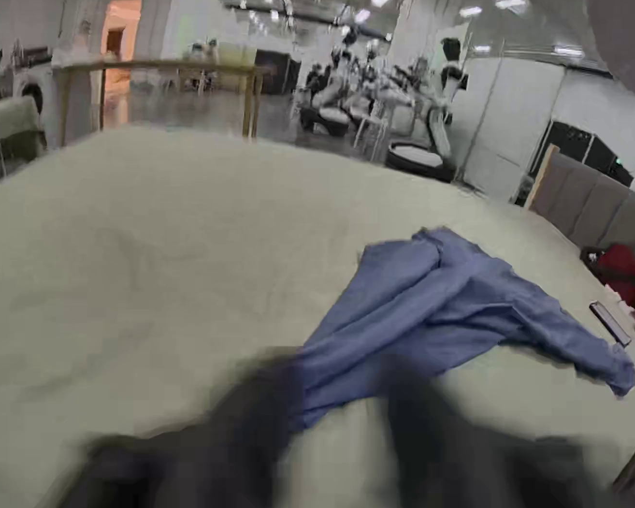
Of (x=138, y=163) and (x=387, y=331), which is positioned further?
(x=138, y=163)

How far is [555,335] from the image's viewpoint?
0.321 meters

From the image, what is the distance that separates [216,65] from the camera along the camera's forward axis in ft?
4.405

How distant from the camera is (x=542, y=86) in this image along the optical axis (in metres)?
1.821

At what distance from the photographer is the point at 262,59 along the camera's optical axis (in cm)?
645.3

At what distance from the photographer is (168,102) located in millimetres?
4161

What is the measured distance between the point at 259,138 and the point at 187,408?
10.173 feet

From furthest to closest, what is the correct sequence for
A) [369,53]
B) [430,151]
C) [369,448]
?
[369,53] → [430,151] → [369,448]

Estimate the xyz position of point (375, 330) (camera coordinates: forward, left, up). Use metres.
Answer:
(0.294, -0.063, -0.085)

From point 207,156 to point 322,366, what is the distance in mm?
697

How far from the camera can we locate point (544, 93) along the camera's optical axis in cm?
180.9

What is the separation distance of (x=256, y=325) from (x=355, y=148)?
11.387ft

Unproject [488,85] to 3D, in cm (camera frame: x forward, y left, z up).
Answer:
(257.7, -216.6, 211.7)

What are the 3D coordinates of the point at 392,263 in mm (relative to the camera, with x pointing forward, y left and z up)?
(418, -116, -15)

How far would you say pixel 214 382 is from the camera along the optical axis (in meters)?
0.230

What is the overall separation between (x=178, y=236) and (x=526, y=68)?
141.23 inches

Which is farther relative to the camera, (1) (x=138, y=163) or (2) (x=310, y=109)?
(2) (x=310, y=109)

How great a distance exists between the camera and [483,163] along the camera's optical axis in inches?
111.10

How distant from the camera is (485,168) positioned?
2.779m

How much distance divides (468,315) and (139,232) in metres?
0.508

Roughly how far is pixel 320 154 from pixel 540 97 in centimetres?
273.4

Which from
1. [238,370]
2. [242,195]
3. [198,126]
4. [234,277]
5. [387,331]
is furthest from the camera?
[198,126]

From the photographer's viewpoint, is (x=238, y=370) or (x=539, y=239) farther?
(x=539, y=239)
